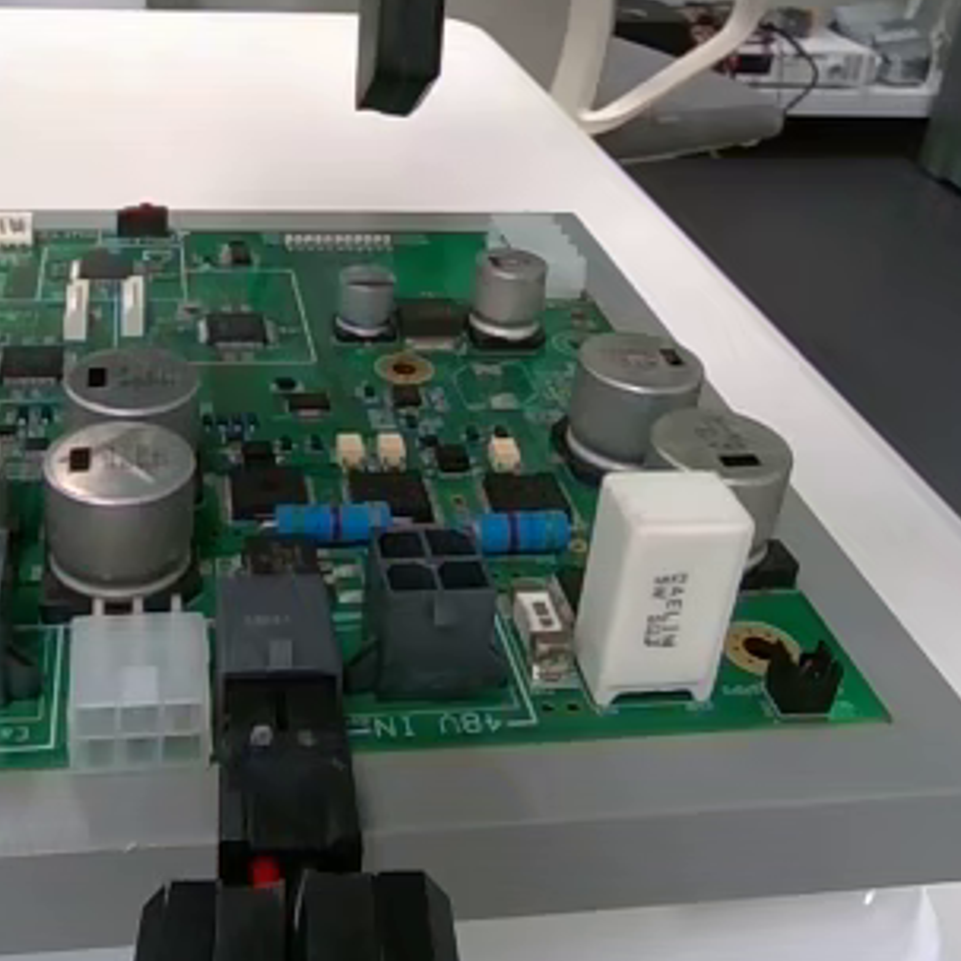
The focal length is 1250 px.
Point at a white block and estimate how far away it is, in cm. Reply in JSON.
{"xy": [664, 591], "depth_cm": 13.3}
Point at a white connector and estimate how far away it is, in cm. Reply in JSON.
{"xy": [137, 708], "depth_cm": 12.4}
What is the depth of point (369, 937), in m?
0.093
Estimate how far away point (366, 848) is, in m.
0.124
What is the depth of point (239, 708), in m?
0.122
